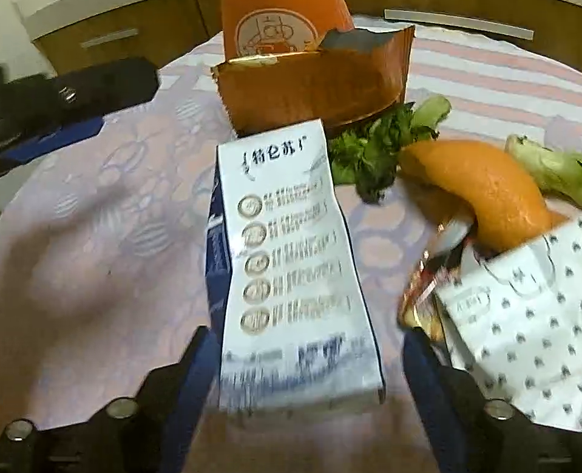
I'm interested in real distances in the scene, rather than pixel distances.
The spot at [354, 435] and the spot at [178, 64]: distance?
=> 0.341 m.
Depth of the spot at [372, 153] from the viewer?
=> 0.182 m.
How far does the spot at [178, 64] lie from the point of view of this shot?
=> 0.325 m.
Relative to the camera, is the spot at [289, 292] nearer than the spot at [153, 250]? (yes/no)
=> Yes.
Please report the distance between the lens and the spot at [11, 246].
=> 0.237 m.
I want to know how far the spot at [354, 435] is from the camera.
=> 0.128 m.
